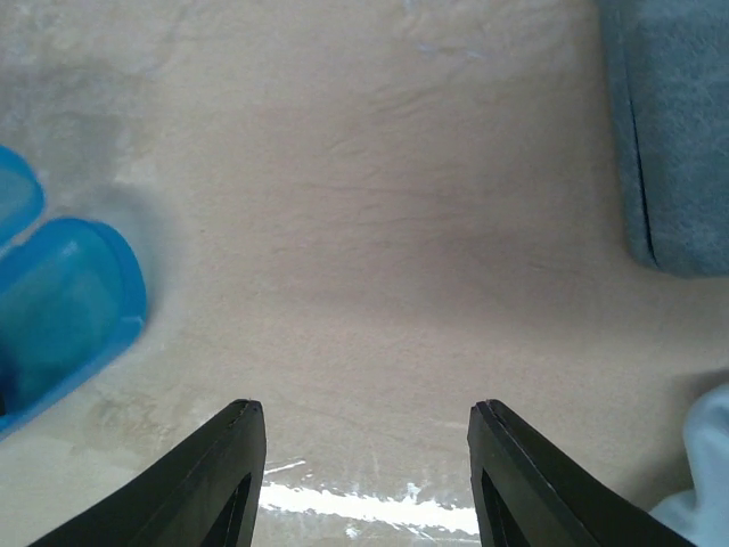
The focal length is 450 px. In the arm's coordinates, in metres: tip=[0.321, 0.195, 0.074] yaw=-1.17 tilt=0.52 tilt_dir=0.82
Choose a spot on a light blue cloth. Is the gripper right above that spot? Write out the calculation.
Light blue cloth: at (697, 513)
Where the gripper would land: (410, 369)
Error right in the picture ~ 0.083 m
Error up in the picture ~ -0.033 m
Picture right, in the arm's axes = (cos(yaw), sin(yaw)) = (cos(-1.17), sin(-1.17)) = (0.390, -0.921)
Picture up, in the arm's axes = (-sin(yaw), cos(yaw)) = (0.921, 0.390)
Move = error right * picture right + error up * picture up = 0.083 * (0.390, -0.921) + (-0.033) * (0.921, 0.390) = (0.002, -0.089) m
New position = tip + move = (0.321, 0.195) + (0.002, -0.089) = (0.323, 0.106) m
Length of the move = sqrt(0.002**2 + (-0.089)**2) = 0.089 m
Lined up (within 0.02 m)? 0.089 >= 0.02, so no
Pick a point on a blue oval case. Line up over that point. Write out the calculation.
Blue oval case: at (72, 284)
Where the gripper would land: (410, 369)
Error right in the picture ~ -0.144 m
Error up in the picture ~ 0.029 m
Picture right, in the arm's axes = (cos(yaw), sin(yaw)) = (cos(-1.17), sin(-1.17)) = (0.390, -0.921)
Picture up, in the arm's axes = (-sin(yaw), cos(yaw)) = (0.921, 0.390)
Move = error right * picture right + error up * picture up = -0.144 * (0.390, -0.921) + 0.029 * (0.921, 0.390) = (-0.029, 0.144) m
New position = tip + move = (0.321, 0.195) + (-0.029, 0.144) = (0.292, 0.339) m
Length of the move = sqrt((-0.029)**2 + 0.144**2) = 0.147 m
Lined up before the move (within 0.02 m)? 0.147 >= 0.02, so no
